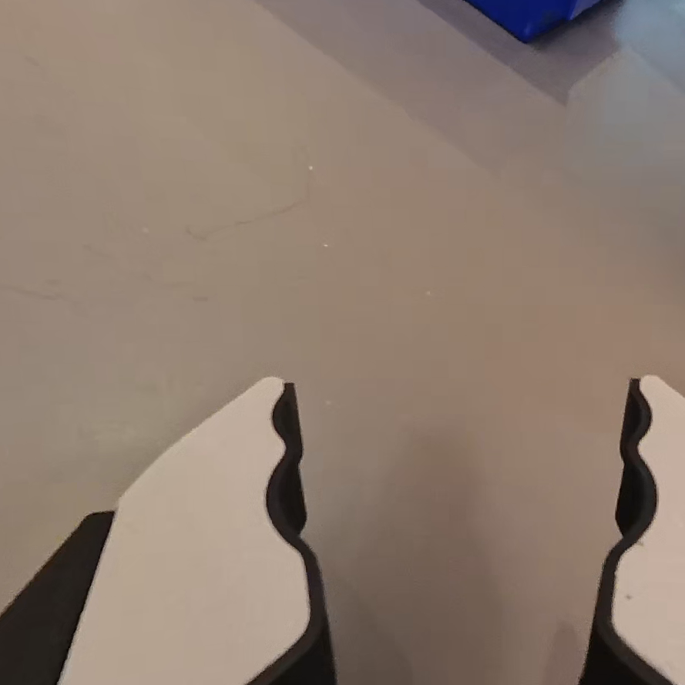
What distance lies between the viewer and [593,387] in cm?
23.1

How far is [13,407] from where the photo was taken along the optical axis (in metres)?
0.19

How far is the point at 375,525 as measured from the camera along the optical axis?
7.32 inches

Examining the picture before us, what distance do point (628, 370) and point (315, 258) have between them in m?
0.13

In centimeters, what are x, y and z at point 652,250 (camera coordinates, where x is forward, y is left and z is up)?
(28.7, -15.2, 4.5)

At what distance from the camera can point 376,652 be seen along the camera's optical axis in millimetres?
164

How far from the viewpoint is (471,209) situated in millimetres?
279

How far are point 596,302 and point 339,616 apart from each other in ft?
0.57

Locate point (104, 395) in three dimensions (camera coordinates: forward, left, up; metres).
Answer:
(0.200, 0.067, -0.018)

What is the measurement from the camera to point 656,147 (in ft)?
1.11

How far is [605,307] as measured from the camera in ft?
0.85

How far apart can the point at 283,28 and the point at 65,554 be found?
0.29 meters

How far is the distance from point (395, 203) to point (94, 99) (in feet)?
0.39

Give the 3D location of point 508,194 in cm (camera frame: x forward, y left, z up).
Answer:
(29.0, -7.9, 6.8)

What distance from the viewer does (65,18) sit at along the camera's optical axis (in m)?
0.30

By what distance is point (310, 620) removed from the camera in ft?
0.23
